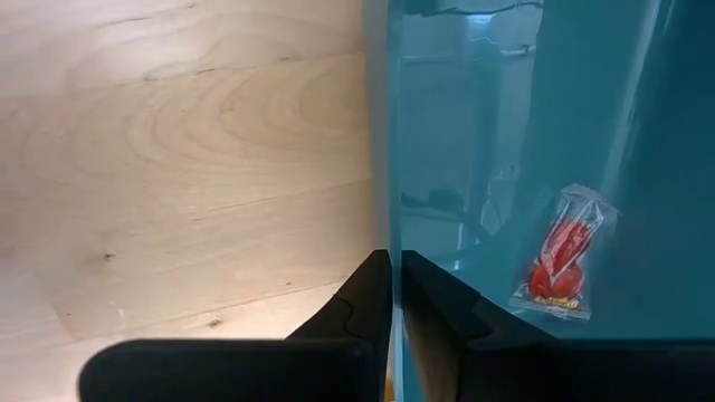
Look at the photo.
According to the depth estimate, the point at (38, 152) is 11.1 cm from the camera.
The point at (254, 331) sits 16.2 cm from the camera.
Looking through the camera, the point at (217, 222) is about 13.5 cm away.
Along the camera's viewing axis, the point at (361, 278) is 8.5 cm out.
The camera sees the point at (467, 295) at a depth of 7.6 cm.
